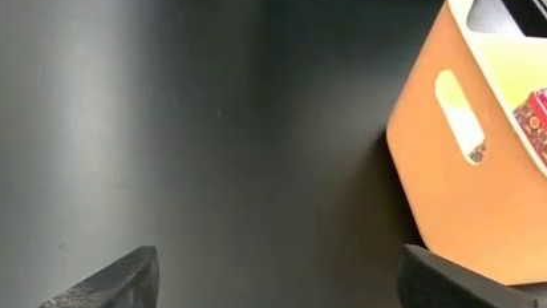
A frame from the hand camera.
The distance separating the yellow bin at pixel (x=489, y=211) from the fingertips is 17 cm.
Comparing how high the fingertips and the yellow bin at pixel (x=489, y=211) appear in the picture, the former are lower.
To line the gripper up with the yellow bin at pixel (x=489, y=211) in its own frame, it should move 12 cm to the right and 3 cm down.
